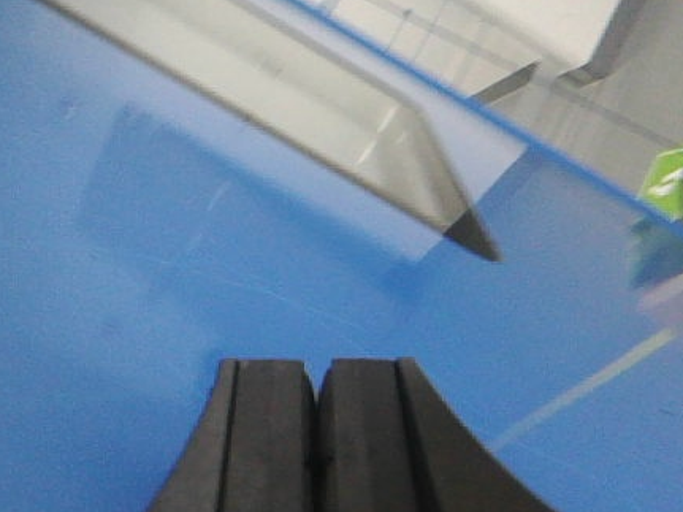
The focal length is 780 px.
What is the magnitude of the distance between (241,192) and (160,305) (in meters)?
0.061

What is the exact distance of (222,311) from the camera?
192mm

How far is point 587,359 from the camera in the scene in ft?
0.857

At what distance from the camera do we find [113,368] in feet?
0.529

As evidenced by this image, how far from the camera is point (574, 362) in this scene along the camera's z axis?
0.257 meters

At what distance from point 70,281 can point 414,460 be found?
109 millimetres

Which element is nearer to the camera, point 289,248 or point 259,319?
point 259,319

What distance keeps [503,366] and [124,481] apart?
12.7cm

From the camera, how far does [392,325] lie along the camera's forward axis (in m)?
0.225

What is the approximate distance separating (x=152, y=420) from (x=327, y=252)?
0.297 feet

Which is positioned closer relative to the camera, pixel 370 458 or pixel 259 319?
pixel 370 458

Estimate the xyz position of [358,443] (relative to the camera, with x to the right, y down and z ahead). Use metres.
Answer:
(0.002, 0.022, 0.094)

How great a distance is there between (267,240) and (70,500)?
0.101 metres

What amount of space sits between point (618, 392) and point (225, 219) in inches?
5.37

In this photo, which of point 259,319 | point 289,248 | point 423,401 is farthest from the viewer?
point 289,248

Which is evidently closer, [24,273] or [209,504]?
[209,504]

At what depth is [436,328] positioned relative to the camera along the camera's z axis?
23.4 cm

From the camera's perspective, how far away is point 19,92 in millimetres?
216

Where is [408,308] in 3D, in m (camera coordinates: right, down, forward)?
(0.020, 0.015, 0.234)

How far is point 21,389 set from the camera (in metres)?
0.149

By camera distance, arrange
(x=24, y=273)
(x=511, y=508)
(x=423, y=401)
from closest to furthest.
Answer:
1. (x=511, y=508)
2. (x=423, y=401)
3. (x=24, y=273)

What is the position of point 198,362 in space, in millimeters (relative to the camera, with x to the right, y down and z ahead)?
(-32, 24, 176)

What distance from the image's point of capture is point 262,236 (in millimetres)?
224
